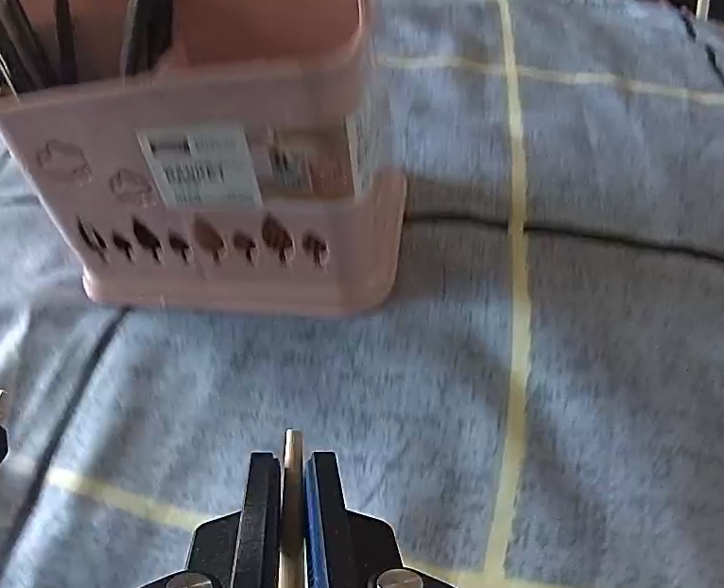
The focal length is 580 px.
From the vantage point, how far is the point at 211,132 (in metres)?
0.178

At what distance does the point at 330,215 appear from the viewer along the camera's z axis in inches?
7.95

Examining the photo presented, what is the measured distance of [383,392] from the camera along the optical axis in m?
0.206

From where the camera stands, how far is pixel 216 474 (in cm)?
19.0

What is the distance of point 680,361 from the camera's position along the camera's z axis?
0.199 m

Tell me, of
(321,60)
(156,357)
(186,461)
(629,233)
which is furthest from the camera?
(629,233)

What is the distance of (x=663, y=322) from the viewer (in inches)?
8.33

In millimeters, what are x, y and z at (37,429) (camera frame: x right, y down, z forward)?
(-132, 55, 206)

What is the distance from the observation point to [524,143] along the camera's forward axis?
0.295 meters

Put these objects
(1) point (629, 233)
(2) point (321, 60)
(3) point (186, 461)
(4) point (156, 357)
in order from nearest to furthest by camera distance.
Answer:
1. (2) point (321, 60)
2. (3) point (186, 461)
3. (4) point (156, 357)
4. (1) point (629, 233)

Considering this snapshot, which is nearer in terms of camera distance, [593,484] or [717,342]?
[593,484]

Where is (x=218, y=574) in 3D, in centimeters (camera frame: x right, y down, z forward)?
(-2.1, 4.4, 8.1)

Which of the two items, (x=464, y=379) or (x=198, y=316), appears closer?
(x=464, y=379)

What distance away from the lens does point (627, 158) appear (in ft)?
0.921

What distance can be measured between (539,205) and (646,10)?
0.950ft

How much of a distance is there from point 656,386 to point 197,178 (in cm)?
18.1

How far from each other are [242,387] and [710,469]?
0.175m

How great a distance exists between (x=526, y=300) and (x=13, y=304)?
24.0cm

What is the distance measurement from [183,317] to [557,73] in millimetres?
277

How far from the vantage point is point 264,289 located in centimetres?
23.6

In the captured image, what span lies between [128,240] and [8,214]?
0.141 metres

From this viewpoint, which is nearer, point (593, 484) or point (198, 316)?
point (593, 484)

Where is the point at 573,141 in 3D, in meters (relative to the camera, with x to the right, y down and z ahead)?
(0.115, -0.082, 0.293)
